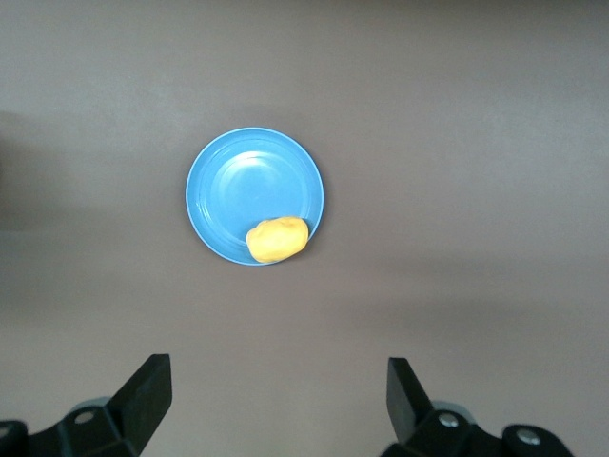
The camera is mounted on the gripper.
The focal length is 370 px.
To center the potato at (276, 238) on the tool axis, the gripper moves 28 mm to the left and 7 mm up.
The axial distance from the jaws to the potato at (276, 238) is 352 mm.
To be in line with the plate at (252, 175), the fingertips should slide 66 mm to the left.
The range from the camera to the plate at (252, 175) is 549 mm.
